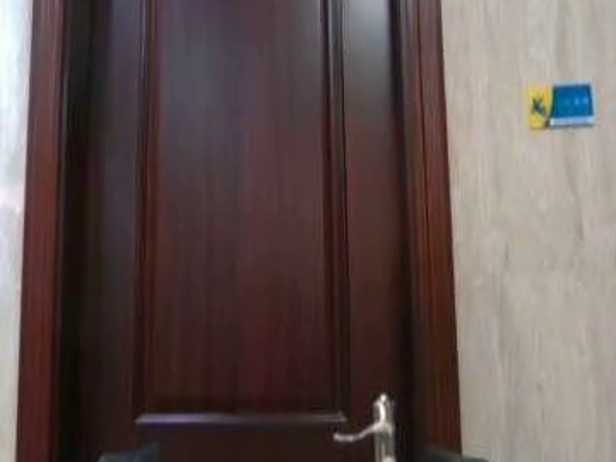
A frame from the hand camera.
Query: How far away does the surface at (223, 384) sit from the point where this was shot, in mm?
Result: 1114
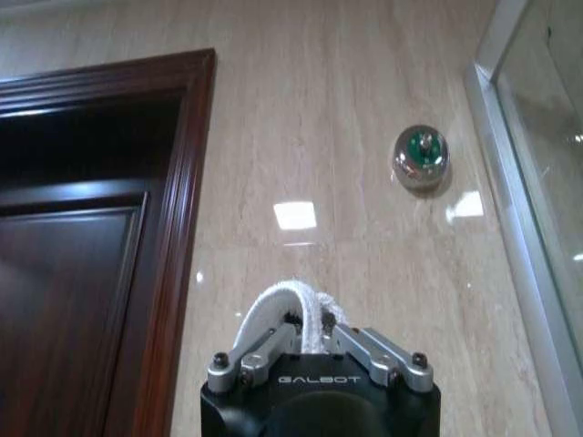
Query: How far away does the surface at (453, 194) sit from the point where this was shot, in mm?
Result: 497
